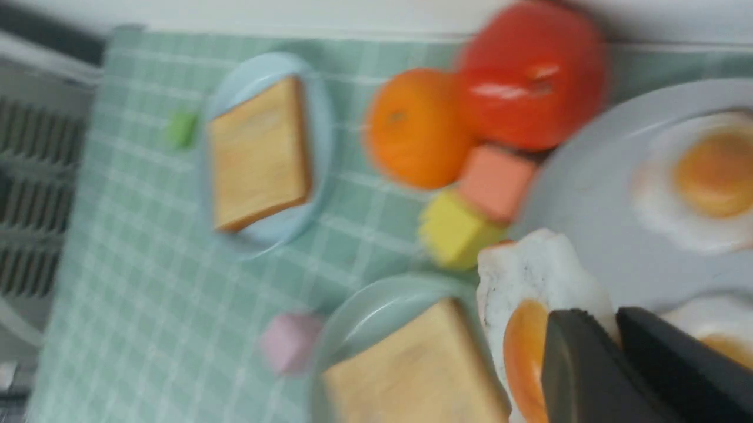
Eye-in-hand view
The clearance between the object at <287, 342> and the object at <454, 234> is 12 centimeters.
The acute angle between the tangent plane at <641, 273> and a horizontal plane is 4°.
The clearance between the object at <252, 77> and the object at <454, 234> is 13 centimeters.
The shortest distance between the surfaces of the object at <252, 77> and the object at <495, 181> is 15 centimeters.
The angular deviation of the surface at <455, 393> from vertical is 83°.
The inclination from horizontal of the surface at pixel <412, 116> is 6°.
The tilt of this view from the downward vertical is 42°.
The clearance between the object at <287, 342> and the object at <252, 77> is 7 centimeters.
